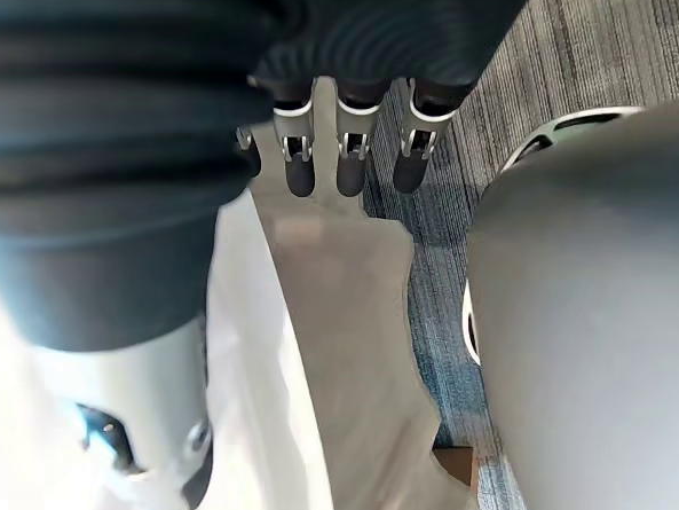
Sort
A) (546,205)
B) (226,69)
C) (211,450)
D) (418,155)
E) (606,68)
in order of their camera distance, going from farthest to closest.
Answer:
(606,68), (418,155), (546,205), (211,450), (226,69)

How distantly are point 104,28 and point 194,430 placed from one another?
0.07 meters

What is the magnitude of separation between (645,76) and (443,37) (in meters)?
0.61

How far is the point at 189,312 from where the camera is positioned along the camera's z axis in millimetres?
66

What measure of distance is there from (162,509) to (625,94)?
2.196 ft

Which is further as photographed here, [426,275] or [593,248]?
[426,275]

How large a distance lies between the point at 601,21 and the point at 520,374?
621mm

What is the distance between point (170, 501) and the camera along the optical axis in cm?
7.4

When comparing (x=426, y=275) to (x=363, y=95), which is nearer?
(x=363, y=95)

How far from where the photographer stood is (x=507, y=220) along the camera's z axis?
129 millimetres

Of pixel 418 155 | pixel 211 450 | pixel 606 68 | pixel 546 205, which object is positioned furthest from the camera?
pixel 606 68

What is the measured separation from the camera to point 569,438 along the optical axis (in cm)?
9.8

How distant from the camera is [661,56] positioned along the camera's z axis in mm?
479

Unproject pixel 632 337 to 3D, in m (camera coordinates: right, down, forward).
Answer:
(0.071, 0.020, 0.084)

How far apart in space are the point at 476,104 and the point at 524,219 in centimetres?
53.3

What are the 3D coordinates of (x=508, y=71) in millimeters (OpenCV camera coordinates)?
(261, -281, 557)

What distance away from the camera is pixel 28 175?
4.6 centimetres

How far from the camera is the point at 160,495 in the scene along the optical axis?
0.234 ft

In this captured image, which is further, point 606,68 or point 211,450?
point 606,68

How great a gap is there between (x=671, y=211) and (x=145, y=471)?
0.13 metres

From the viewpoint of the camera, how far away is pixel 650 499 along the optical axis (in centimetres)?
7.9

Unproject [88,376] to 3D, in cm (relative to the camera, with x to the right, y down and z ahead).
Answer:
(-4.5, 2.2, 6.0)

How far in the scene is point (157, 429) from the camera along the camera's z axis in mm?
67
